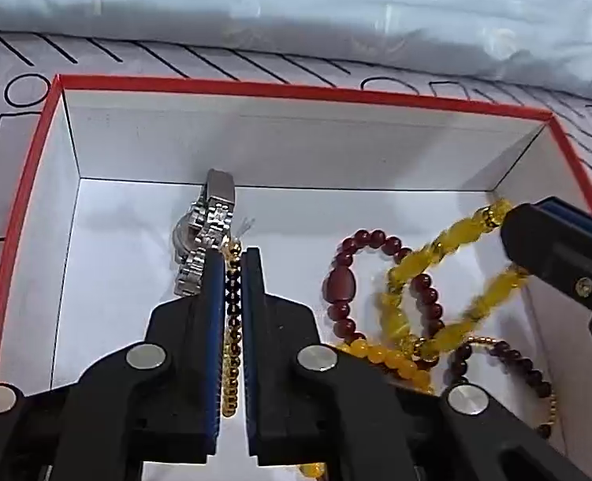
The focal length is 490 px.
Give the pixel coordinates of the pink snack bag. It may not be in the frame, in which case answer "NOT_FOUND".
NOT_FOUND
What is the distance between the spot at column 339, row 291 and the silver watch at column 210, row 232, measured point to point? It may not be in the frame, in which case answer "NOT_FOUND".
2.4 in
